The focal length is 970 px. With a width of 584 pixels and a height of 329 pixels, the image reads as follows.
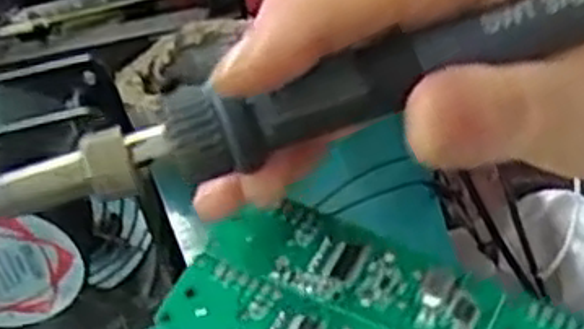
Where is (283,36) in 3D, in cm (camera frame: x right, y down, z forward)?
(-0.1, -2.2, 17.4)

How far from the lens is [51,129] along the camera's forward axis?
0.344 meters

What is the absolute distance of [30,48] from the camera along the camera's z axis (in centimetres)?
55.6

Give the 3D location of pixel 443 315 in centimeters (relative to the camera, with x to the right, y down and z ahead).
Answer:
(3.4, 3.3, 21.3)

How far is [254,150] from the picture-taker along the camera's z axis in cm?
18.7

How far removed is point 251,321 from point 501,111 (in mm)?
74

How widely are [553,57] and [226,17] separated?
0.349 metres

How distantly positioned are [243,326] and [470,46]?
79 mm

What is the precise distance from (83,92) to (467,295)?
201 mm

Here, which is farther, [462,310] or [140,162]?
[462,310]

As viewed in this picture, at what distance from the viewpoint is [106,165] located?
186 mm

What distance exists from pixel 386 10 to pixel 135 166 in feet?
0.183

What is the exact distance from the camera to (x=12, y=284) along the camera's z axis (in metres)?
0.381

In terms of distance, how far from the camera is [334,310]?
217 mm

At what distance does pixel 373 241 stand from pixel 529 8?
0.065m

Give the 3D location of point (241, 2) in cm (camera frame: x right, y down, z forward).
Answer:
(-2.7, -8.7, 53.9)

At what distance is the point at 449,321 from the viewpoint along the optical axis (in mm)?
212

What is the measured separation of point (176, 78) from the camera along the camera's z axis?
1.727ft

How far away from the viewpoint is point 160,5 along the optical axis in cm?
55.6

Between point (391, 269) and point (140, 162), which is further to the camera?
point (391, 269)
